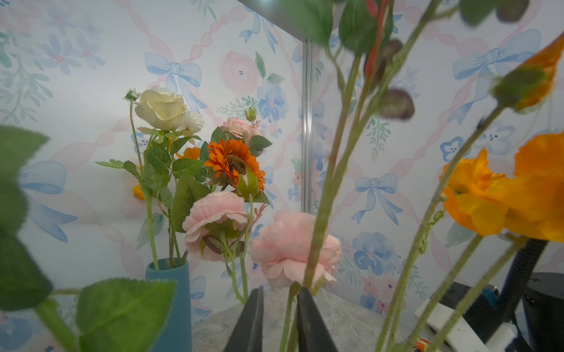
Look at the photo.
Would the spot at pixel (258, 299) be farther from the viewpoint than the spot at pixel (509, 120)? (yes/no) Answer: no
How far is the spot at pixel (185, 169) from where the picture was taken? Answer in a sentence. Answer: The picture puts the spot at pixel (185, 169) at a depth of 338 millimeters.
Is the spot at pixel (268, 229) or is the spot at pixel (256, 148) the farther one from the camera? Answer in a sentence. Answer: Of the spot at pixel (268, 229) and the spot at pixel (256, 148), the more remote from the camera is the spot at pixel (256, 148).
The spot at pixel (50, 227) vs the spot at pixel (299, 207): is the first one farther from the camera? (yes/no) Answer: no
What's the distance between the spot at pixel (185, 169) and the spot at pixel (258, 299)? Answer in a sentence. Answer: The segment joining the spot at pixel (185, 169) and the spot at pixel (258, 299) has a length of 302 millimeters.
